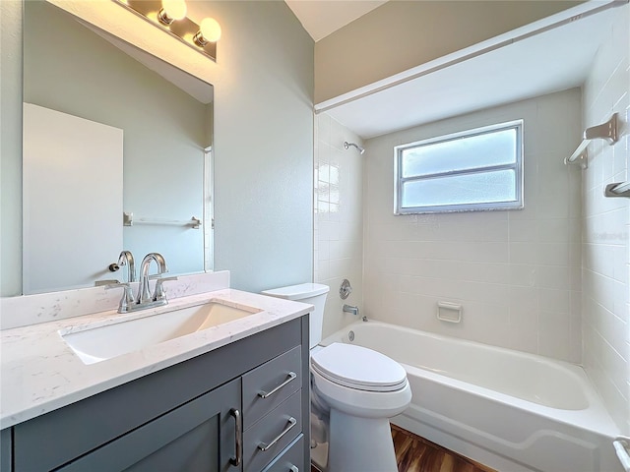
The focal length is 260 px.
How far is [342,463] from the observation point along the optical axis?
1240 mm

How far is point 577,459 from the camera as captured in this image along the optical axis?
113 cm

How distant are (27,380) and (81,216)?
0.59 meters

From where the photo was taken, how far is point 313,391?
138 centimetres

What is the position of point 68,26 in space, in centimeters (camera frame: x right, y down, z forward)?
(-82, -70, 87)

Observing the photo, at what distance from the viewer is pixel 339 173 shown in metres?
2.21

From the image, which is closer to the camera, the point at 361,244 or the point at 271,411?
the point at 271,411

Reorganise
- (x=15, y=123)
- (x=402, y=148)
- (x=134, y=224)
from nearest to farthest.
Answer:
1. (x=15, y=123)
2. (x=134, y=224)
3. (x=402, y=148)

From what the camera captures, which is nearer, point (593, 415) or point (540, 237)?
point (593, 415)

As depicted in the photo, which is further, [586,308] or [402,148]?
[402,148]

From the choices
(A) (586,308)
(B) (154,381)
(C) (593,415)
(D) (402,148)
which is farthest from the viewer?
(D) (402,148)

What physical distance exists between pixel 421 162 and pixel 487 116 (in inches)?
21.7

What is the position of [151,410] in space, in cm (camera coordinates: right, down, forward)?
(-34, 36, 54)

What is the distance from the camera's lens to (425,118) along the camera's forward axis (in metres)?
2.12

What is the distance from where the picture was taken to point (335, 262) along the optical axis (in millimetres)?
2145

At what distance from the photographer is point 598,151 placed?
136 centimetres

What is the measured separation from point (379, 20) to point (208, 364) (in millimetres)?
2005

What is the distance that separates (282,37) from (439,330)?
2.41 metres

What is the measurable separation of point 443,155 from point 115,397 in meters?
2.45

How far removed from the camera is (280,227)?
64.0 inches

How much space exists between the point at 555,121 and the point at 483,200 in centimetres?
63

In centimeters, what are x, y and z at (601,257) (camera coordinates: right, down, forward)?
(143, 11, 131)

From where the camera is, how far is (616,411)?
1.14 m
